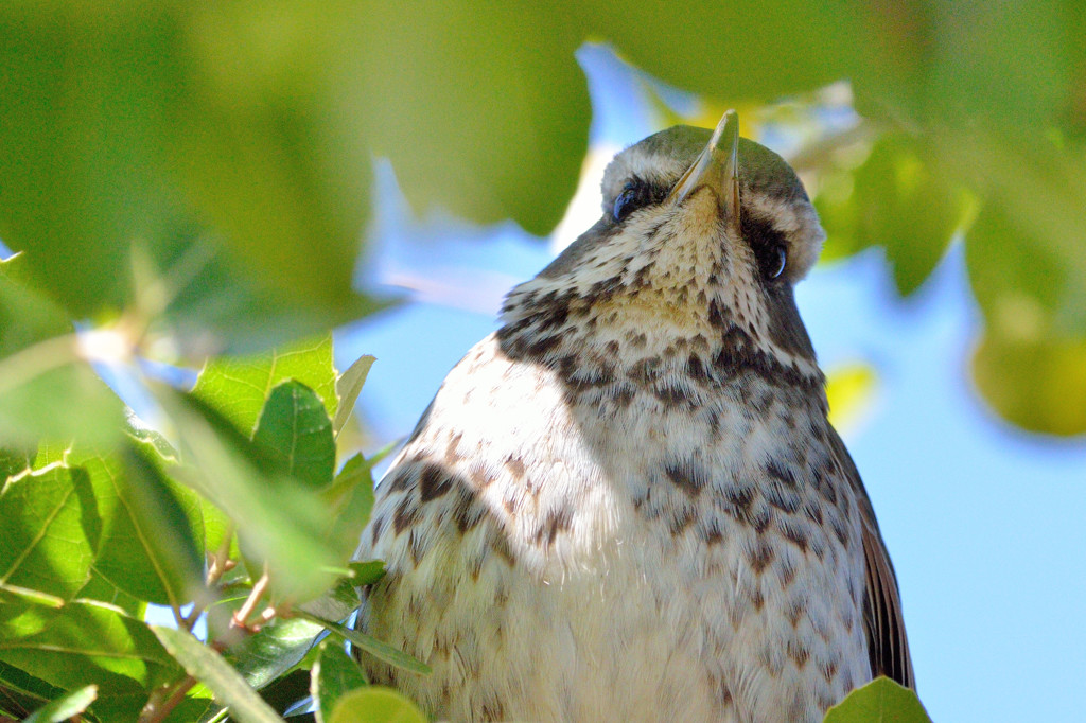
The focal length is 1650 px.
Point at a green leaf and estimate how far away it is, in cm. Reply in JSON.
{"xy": [255, 497], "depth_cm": 22.3}
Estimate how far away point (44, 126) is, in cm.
21.4
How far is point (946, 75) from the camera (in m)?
0.217
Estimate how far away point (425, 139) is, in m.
0.219
